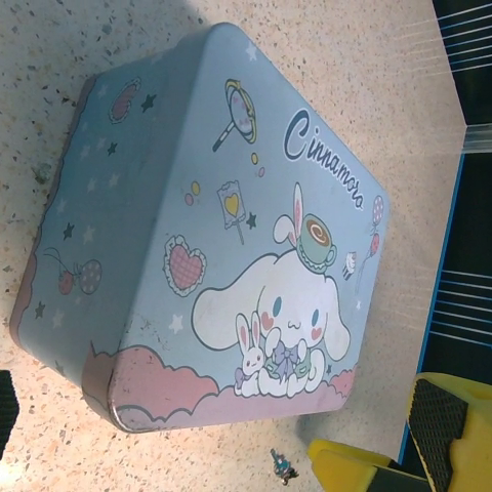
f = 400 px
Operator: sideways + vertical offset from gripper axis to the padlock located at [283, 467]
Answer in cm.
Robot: 6.4 cm to the right, then 24.7 cm down.
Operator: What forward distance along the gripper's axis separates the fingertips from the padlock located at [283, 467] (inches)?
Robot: 5.8 in.
